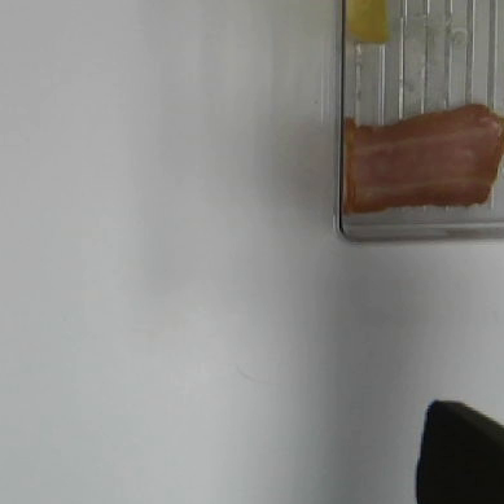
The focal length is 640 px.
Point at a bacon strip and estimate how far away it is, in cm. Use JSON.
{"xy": [437, 158], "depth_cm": 32.3}
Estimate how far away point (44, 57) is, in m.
0.350
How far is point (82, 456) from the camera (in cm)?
36.8
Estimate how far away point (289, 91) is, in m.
0.336
